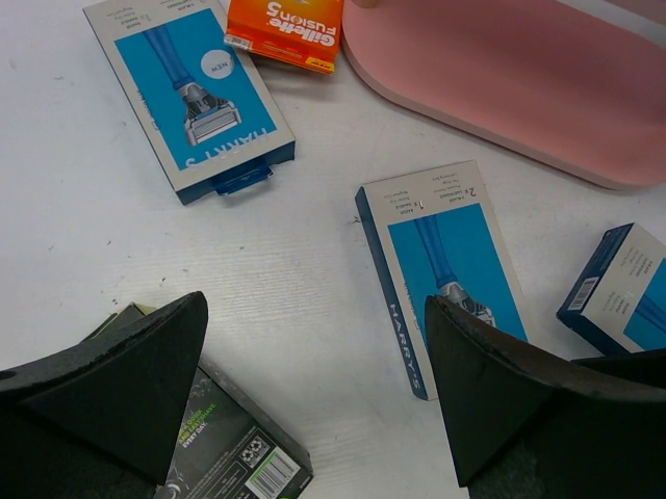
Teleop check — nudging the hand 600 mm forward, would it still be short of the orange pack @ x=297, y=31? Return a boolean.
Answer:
false
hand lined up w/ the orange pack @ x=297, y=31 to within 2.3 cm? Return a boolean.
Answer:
false
